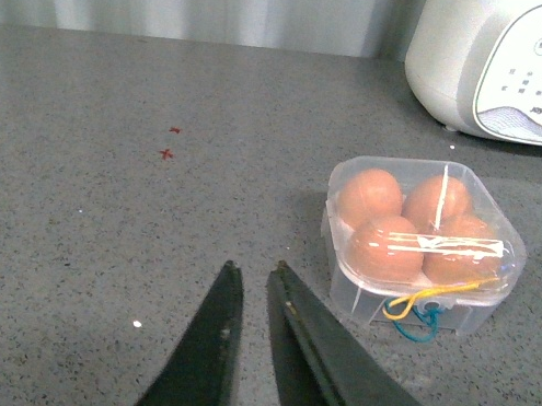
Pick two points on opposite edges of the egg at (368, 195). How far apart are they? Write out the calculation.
Physical size ≈ 4.5 cm
Endpoints: (337, 206), (400, 186)
Apparent size = sqrt((400 - 337)^2 + (206 - 186)^2) = 66 px
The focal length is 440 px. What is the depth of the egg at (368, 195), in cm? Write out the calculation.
Depth = focal length * physical size / apparent size = 440 * 4.5 / 66 = 30.0 cm
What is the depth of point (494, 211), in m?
0.255
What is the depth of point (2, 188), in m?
0.350
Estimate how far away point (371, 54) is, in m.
0.678
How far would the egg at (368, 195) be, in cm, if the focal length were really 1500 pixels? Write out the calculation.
Depth = focal length * physical size / apparent size = 1500 * 4.5 / 66 = 102.3 cm
